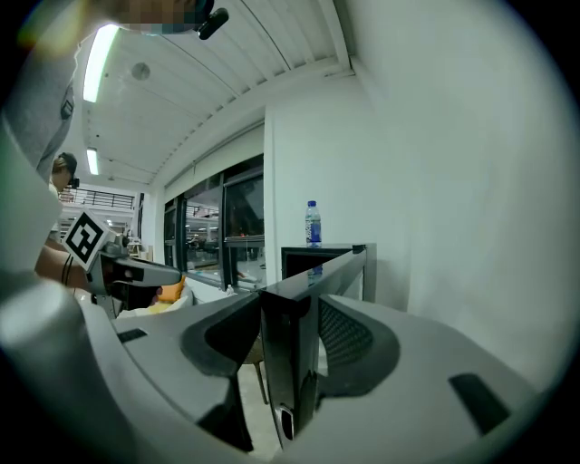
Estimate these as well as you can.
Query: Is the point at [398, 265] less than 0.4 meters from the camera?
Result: no
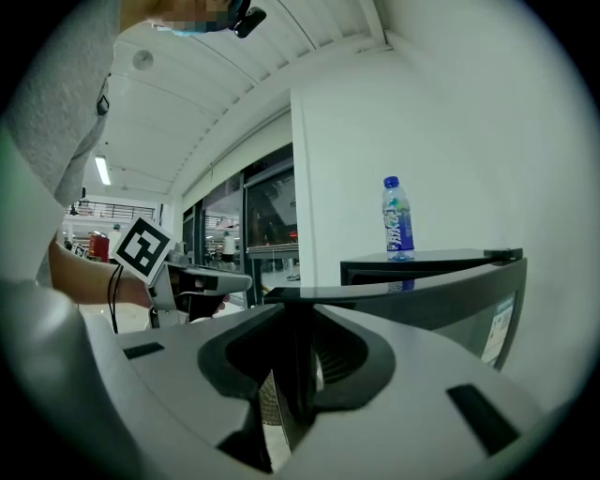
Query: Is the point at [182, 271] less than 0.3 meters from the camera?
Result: yes
